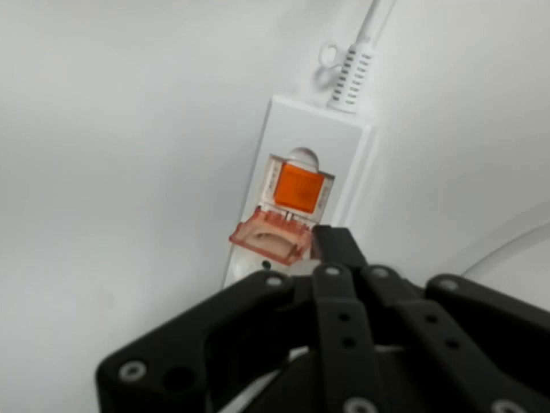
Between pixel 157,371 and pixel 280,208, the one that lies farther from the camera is pixel 280,208.
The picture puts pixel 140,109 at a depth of 10.5 inches.
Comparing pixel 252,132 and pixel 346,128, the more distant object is pixel 252,132.
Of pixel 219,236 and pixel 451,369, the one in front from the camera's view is pixel 451,369.
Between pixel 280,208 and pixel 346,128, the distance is 1.9 inches.
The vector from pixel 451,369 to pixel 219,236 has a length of 7.9 inches.
